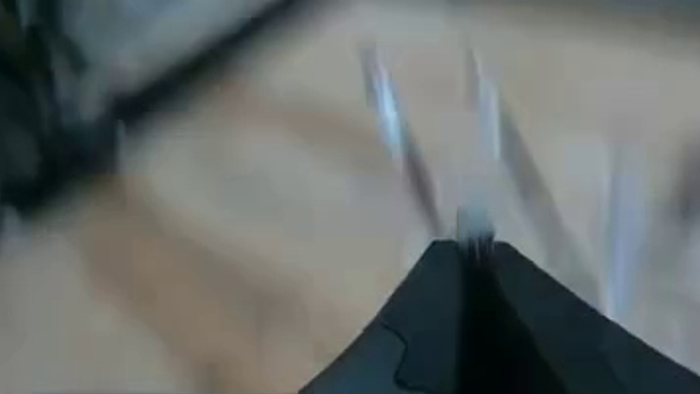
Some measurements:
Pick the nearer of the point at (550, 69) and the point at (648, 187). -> the point at (648, 187)
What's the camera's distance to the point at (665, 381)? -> 5.9 cm
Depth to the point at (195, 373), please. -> 37.6 cm
